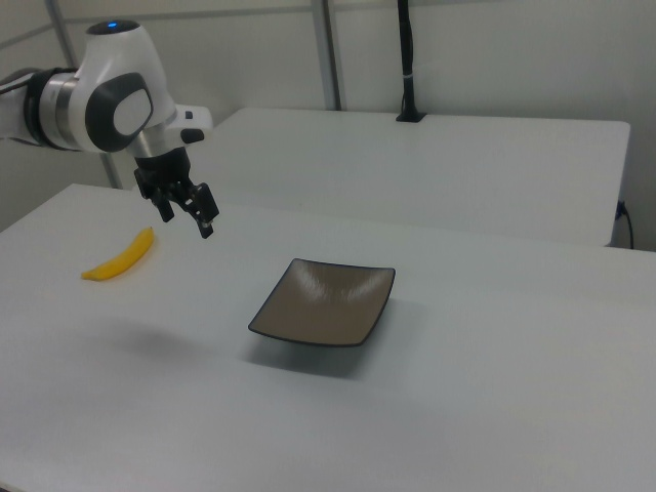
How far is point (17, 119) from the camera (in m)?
0.782
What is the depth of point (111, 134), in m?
0.771
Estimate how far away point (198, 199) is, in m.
0.939
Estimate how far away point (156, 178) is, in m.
0.927
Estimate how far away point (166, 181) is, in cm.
93.2
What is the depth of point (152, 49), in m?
0.829
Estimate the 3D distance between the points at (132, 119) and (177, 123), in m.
0.099
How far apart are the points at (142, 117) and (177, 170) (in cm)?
13.7
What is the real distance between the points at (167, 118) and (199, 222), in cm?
18.2
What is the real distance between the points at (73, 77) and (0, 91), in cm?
8.7
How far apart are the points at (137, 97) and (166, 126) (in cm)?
8.8
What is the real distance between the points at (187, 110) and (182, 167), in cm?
8.6
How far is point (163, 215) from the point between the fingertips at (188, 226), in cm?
4.6
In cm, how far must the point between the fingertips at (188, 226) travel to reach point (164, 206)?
5.1
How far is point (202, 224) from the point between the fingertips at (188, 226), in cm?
5.8
